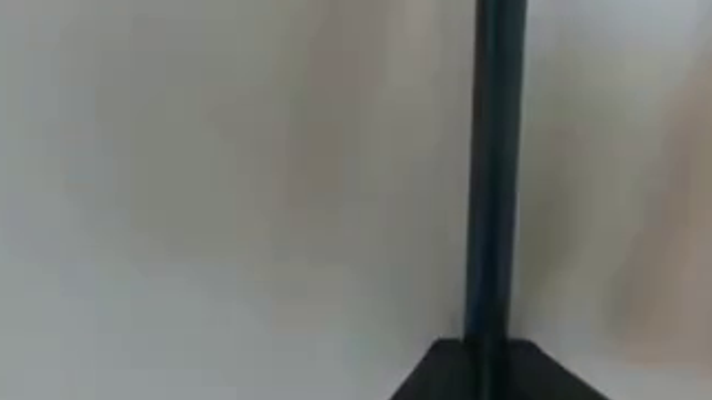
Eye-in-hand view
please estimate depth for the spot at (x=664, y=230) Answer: about 100 millimetres
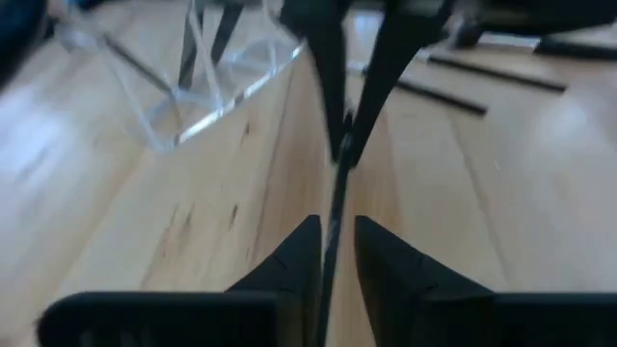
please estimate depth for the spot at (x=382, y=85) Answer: about 146 millimetres
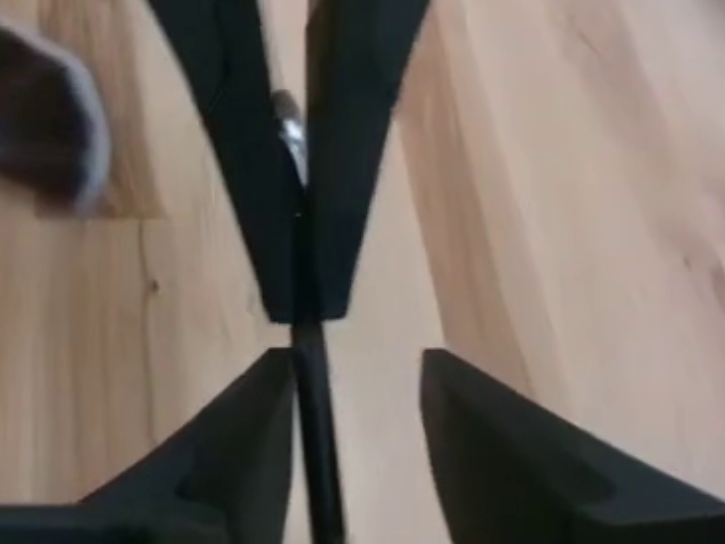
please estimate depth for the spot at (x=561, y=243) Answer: about 257 millimetres
